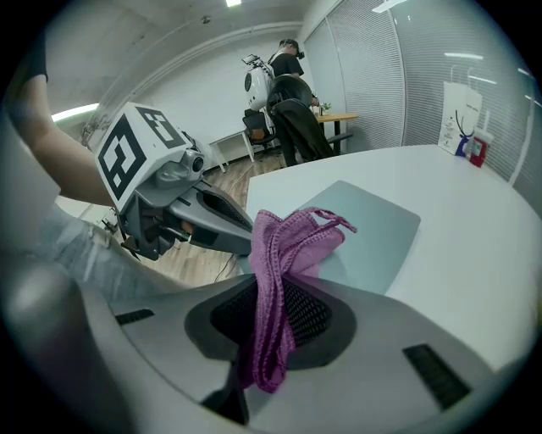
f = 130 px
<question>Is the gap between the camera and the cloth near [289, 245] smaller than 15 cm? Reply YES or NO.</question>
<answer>YES</answer>
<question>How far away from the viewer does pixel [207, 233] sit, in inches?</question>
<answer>4.3 in</answer>
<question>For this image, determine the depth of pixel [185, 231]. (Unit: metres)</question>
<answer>0.110 m</answer>
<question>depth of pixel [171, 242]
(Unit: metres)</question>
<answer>0.120 m</answer>
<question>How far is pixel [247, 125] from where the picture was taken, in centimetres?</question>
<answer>260.4 cm</answer>
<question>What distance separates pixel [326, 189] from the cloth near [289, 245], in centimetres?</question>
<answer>14.8 cm</answer>
